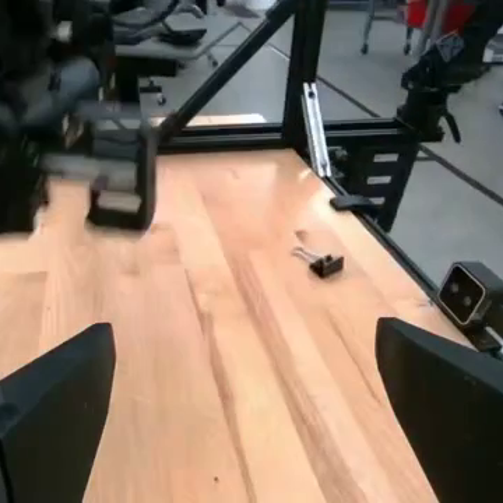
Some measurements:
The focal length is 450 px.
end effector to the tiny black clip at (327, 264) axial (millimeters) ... 341
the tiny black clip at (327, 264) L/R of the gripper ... right
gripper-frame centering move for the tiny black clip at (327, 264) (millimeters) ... right by 121, down by 113
